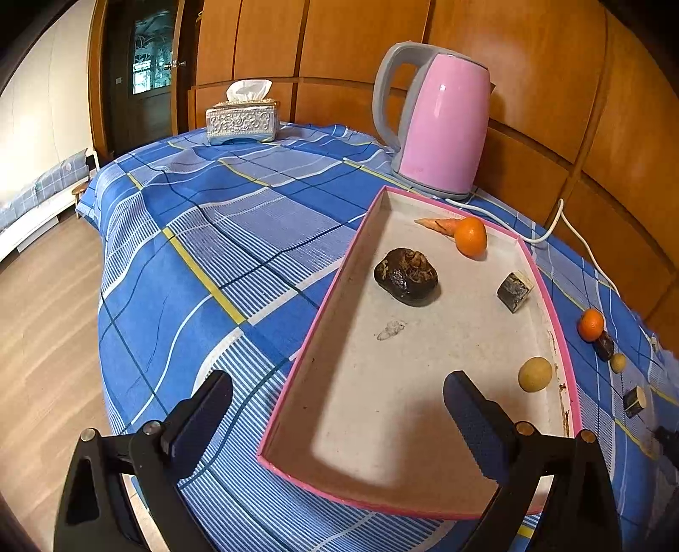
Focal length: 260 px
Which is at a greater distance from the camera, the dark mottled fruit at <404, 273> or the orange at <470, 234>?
The orange.
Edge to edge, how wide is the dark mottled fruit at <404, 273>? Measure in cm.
4.4 centimeters.
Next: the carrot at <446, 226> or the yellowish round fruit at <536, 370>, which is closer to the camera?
The yellowish round fruit.
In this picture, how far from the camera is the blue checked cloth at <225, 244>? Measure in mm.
222 millimeters.
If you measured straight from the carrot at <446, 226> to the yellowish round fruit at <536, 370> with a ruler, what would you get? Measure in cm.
18.9 centimeters.
